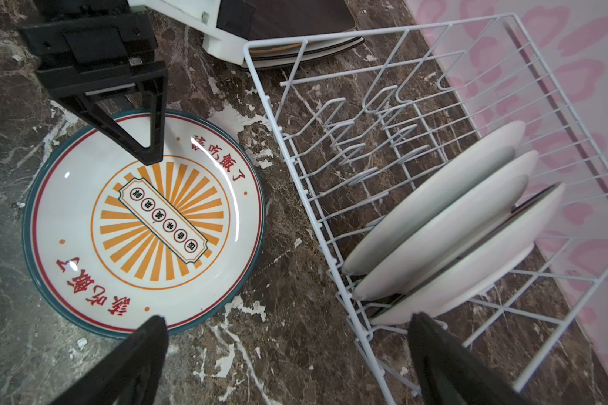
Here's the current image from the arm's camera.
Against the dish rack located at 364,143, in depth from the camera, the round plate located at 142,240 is closer.
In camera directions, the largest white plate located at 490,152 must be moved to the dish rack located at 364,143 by 2.0cm left, 3.8cm up and 20.2cm forward.
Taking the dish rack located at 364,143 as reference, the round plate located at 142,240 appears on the left side in the photo.
